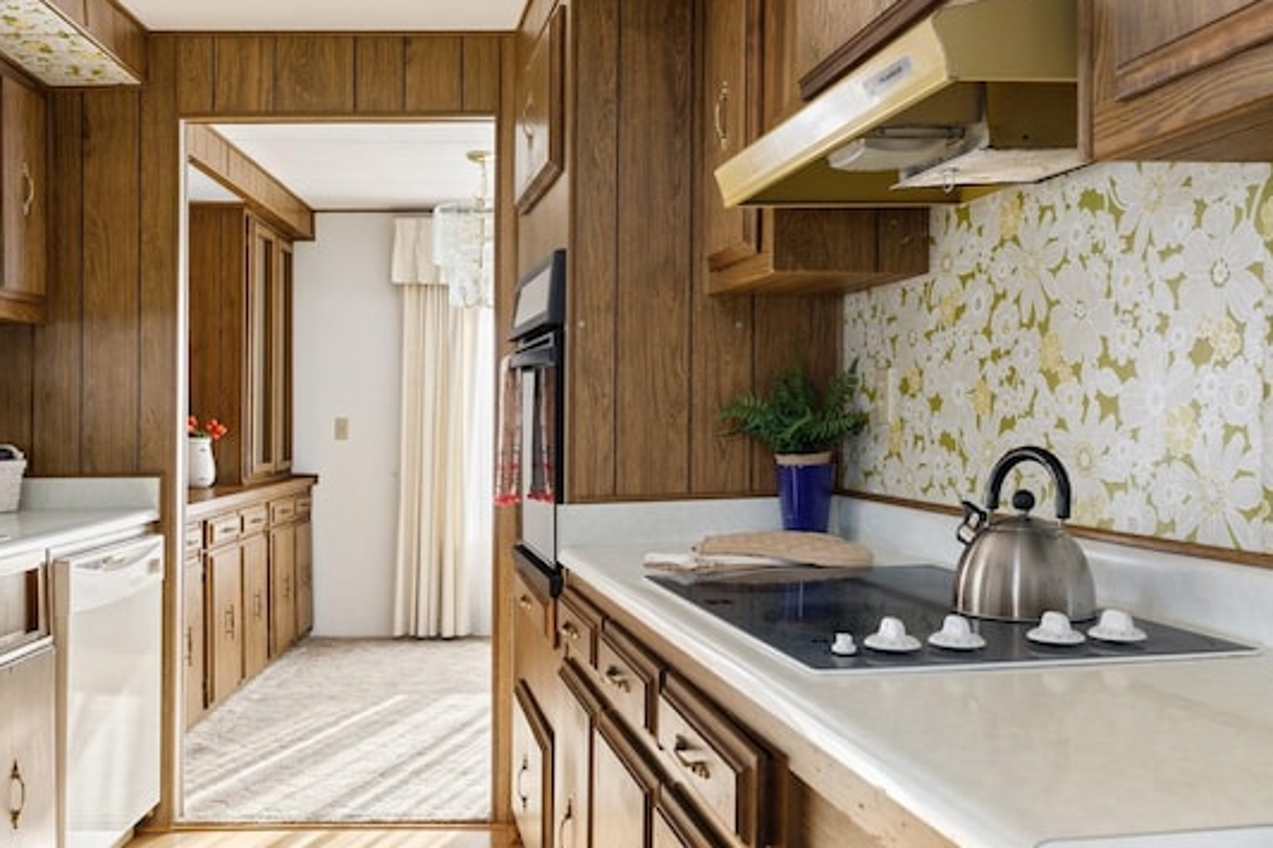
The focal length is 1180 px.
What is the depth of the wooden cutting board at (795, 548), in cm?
212.7
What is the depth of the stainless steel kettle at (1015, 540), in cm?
154.7
